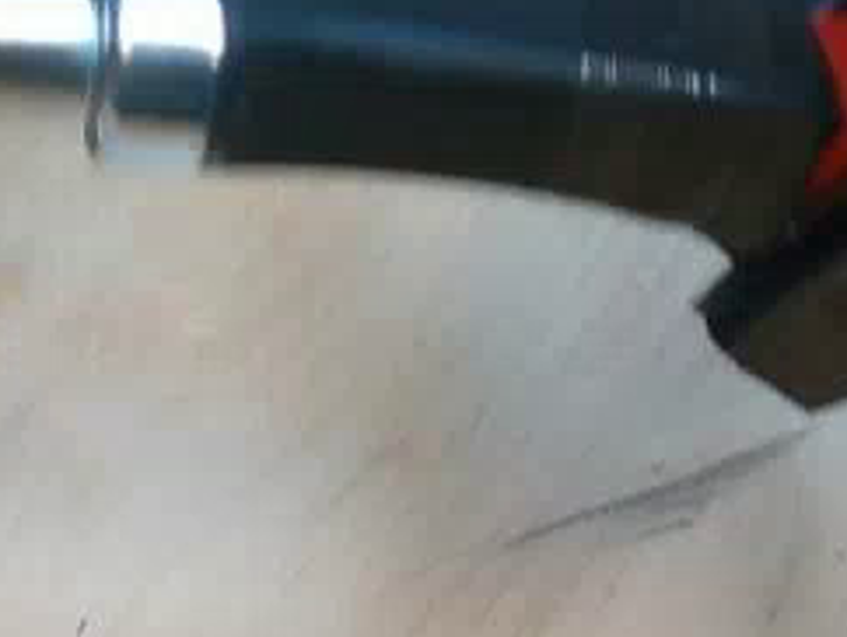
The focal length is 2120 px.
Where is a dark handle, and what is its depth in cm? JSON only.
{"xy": [659, 92], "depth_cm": 23.7}
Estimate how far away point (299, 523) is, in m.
0.398
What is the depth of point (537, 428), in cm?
41.8
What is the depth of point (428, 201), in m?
0.463
